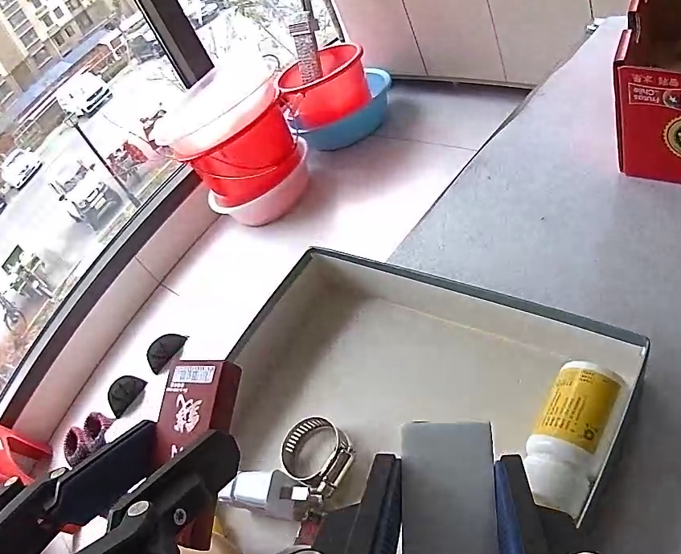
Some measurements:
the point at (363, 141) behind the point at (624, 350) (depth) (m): 1.3
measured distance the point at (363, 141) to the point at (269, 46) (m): 0.5
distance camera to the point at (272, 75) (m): 1.2
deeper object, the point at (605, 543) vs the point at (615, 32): point at (615, 32)
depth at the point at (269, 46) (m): 1.6
